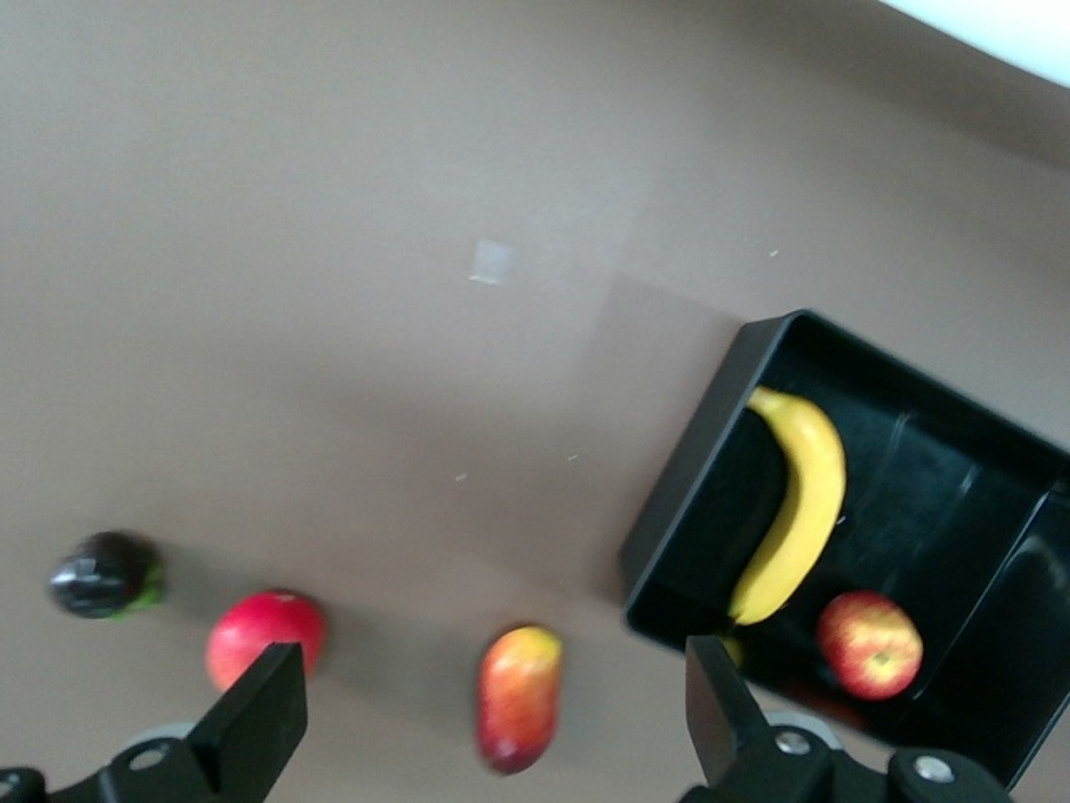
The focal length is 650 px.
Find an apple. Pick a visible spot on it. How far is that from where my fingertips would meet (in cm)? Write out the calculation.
Where the fingertips would meet: at (499, 653), depth ≈ 16.4 cm
Apple: at (866, 636), depth ≈ 48.5 cm
Forward = object depth - fingertip depth = 48.5 - 16.4 = 32.1 cm
Right of the fingertips ≈ 25.7 cm
Down from the fingertips ≈ 11.0 cm
Straight-line distance = √(forward² + right² + down²) = √(32.1² + 25.7² + 11.0²) = 42.6 cm
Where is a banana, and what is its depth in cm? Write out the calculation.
Pixel: (805, 522)
Opposite edges: (781, 606), (801, 398)
Span in pixels = √((801 - 781)² + (606 - 398)²) = 209 px
Actual span ≈ 16.3 cm
Distance = focal length × actual span / span in pixels = 650 × 16.3 / 209 = 50.7 cm
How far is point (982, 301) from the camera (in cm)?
50.5
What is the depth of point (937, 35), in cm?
47.0
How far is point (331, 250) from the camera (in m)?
0.478
